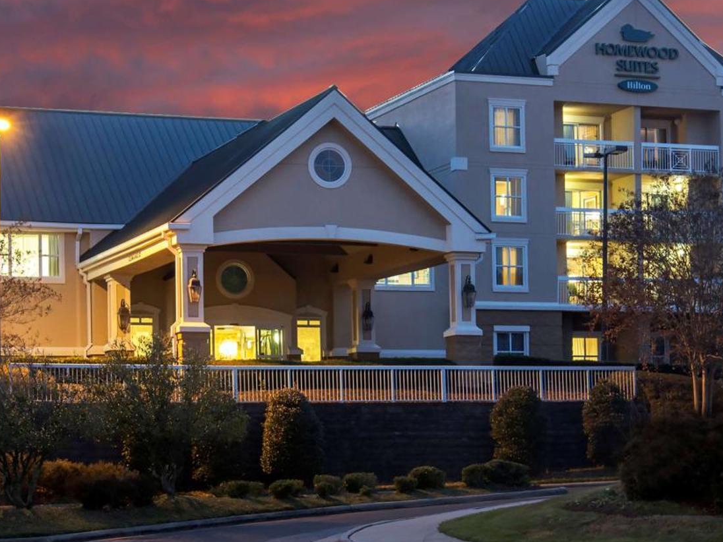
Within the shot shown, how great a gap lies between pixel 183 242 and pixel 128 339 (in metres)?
6.88

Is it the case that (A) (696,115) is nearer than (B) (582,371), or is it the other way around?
(B) (582,371)

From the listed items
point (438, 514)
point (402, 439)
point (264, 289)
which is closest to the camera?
point (438, 514)

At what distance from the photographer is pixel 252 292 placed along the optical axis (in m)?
48.3

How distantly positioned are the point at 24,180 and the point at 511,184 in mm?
18841

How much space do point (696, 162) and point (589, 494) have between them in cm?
3690

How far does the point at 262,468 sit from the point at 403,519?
298 inches

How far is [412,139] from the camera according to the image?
60.1m

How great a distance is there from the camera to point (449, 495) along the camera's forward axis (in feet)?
114

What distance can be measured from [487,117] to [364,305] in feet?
38.2

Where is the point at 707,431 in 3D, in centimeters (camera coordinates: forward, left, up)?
(2252, -537, -249)

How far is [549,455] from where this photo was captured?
3937 centimetres

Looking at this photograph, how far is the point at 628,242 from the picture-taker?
45.6 m

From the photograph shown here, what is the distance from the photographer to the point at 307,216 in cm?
4151

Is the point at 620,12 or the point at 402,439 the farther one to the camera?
the point at 620,12

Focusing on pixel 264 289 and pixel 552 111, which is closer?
pixel 264 289

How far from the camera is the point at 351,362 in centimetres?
4372

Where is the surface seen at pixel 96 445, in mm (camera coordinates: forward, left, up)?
(35129, 6398, -4215)

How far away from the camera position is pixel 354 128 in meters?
41.5

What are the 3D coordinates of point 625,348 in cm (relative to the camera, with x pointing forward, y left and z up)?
(5516, -1001, -294)

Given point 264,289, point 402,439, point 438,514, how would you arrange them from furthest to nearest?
point 264,289, point 402,439, point 438,514

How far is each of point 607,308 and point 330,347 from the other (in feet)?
32.1

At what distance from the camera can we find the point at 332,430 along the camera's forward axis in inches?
1490
